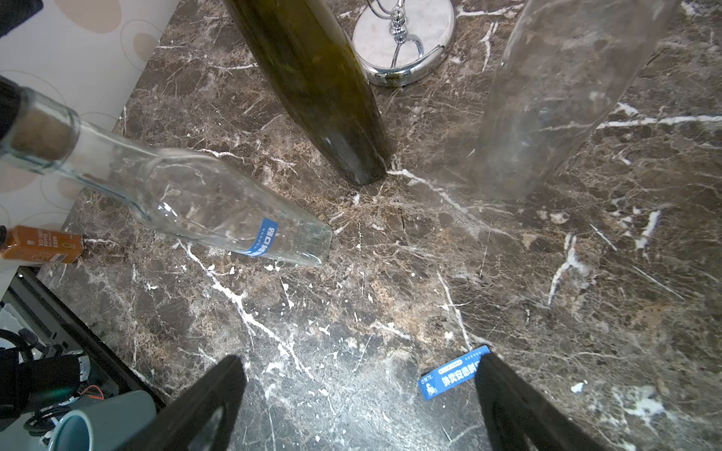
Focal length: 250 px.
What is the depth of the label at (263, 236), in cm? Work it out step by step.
True span ≈ 3.4 cm
Opposite edges: (250, 256), (274, 221)
Span in pixels = √((274 − 250)² + (256 − 221)²) = 42 px
Distance = focal length × true span / span in pixels = 250 × 3.4 / 42 = 20.2 cm
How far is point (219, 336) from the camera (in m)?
0.346
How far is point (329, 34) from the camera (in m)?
0.164
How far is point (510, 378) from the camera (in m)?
0.078
